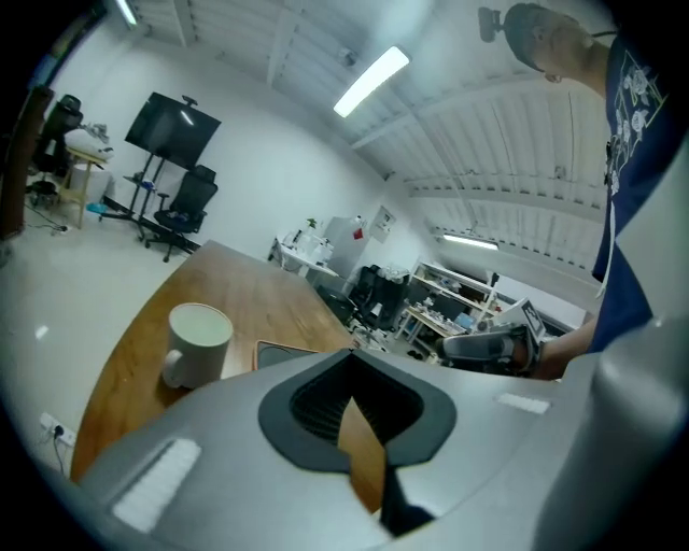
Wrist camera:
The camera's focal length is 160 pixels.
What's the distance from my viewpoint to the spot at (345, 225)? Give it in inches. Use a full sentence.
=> The camera is separated from the spot at (345, 225) by 98.3 inches.
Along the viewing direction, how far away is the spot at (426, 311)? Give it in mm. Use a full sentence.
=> In camera coordinates, the spot at (426, 311) has a depth of 3021 millimetres.
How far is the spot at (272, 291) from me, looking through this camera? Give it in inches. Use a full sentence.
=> Relative to the camera, the spot at (272, 291) sits at a depth of 24.9 inches.
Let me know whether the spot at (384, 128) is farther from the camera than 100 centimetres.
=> yes
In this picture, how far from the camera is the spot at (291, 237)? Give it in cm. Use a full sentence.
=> Seen from the camera, the spot at (291, 237) lies at a depth of 203.4 centimetres.
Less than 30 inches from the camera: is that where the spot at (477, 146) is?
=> no
